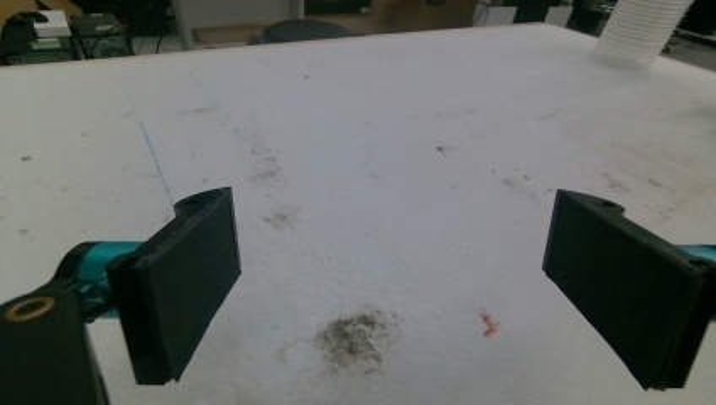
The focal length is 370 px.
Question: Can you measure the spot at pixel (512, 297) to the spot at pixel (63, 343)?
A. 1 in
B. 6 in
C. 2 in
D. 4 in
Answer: B

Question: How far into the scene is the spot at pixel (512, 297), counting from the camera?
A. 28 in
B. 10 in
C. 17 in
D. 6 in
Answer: D

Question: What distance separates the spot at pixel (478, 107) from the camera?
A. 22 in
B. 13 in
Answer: B

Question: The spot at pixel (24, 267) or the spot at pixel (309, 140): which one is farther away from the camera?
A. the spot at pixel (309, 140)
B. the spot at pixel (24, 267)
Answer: A

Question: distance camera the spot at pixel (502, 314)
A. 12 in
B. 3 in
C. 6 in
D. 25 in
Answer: C

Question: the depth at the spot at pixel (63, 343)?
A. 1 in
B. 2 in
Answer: B

